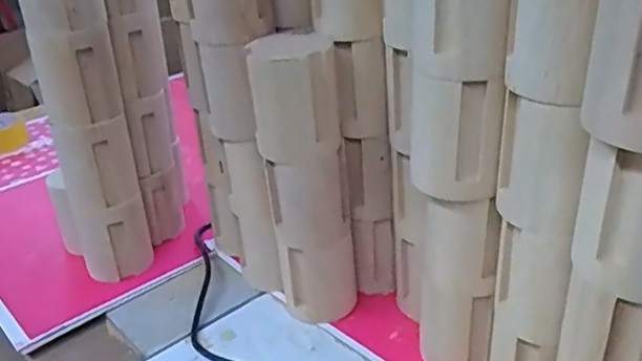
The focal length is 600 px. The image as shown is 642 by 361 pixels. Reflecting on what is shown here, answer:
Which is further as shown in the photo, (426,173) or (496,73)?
(426,173)

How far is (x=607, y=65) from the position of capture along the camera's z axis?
12.61 inches

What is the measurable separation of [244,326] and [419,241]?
0.21 metres

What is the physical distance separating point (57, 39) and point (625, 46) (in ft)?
1.83

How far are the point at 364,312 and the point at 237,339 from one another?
14.1 centimetres

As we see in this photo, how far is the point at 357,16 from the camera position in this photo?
1.824 feet

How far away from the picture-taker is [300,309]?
2.150 feet

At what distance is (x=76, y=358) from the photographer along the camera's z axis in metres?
0.66

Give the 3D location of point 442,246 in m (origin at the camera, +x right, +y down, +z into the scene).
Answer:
(0.106, 0.058, 0.531)

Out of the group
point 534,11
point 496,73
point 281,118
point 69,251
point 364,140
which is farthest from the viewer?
point 69,251

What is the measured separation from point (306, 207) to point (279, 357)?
153 mm

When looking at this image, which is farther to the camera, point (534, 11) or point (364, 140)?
point (364, 140)

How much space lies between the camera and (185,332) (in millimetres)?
643

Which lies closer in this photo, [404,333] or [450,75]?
[450,75]

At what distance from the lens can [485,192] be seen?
1.553ft

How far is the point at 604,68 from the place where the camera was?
0.32 metres

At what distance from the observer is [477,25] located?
1.365ft

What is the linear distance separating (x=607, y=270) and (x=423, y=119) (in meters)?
0.18

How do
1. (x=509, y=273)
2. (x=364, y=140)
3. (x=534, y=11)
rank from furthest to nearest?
(x=364, y=140) > (x=509, y=273) > (x=534, y=11)

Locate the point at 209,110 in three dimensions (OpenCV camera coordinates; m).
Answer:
(-0.119, -0.074, 0.645)

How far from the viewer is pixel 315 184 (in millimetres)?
584

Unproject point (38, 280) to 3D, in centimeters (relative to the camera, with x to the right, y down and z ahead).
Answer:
(-37.5, 13.3, 80.3)

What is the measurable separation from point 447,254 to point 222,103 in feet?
0.89
